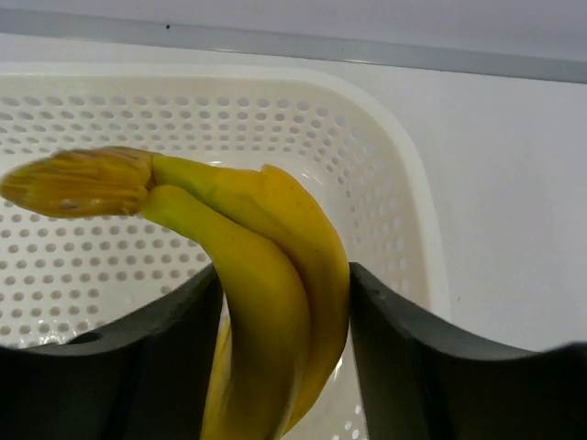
L/R offset to the yellow banana at (266, 266) from the tips? I need it in centimetres. Leave out the unit. Use signs: + is right. -0.4
